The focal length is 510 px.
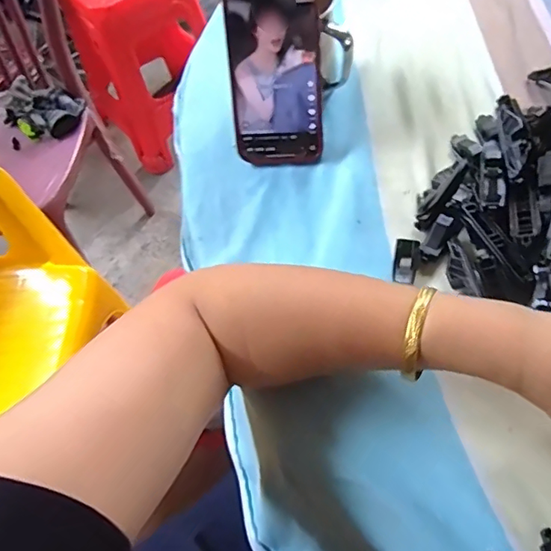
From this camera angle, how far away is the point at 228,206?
1.443 ft

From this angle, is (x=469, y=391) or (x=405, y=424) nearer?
(x=405, y=424)

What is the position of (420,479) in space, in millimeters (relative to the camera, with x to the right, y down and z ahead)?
(83, 116, 289)

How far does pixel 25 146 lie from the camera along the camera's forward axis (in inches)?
45.63

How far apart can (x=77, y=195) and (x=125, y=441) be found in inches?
61.57

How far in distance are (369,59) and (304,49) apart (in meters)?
0.128

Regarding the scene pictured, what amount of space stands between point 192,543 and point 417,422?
34.1 cm

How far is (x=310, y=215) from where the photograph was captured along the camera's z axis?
0.417m

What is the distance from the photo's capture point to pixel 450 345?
261 millimetres

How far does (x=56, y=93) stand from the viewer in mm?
1152

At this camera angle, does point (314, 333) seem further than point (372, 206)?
No

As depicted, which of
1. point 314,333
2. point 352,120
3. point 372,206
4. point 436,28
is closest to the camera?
point 314,333

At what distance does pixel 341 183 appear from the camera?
42.9 centimetres

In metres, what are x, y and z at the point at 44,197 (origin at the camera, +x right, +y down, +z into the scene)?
(-0.459, -0.159, 1.066)

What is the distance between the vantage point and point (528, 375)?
24.5cm

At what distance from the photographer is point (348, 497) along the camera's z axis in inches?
11.94

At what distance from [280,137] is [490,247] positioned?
0.663 ft

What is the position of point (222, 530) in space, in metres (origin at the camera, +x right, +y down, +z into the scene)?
(-0.051, 0.255, 0.535)

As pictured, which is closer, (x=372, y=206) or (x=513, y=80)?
(x=372, y=206)

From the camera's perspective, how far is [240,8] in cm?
40.3

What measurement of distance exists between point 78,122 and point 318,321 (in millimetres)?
1044

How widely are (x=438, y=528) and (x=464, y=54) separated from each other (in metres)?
0.436

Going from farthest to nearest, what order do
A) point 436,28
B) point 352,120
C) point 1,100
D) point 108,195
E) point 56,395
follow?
point 108,195, point 1,100, point 436,28, point 352,120, point 56,395
